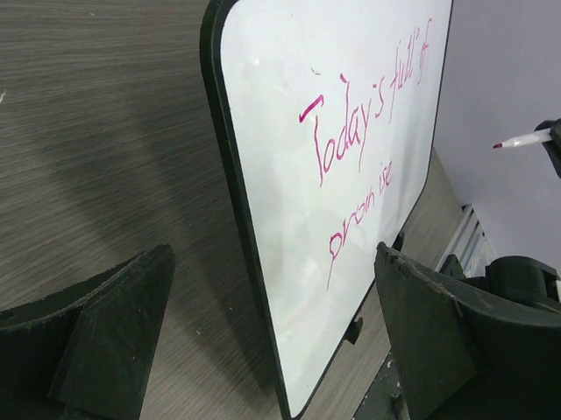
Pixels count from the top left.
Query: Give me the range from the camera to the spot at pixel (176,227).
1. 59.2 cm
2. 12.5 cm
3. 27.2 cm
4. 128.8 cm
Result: 3
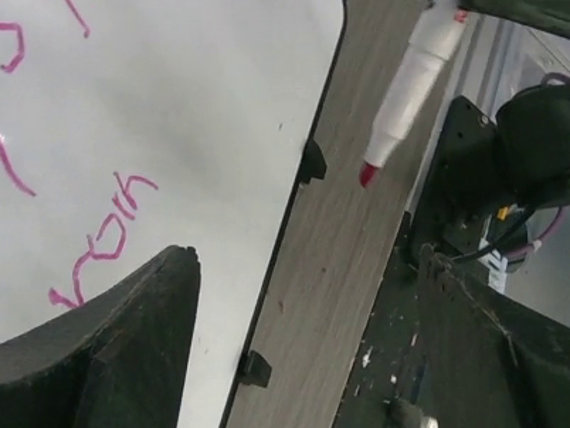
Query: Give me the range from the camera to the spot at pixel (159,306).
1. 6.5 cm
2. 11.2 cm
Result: 2
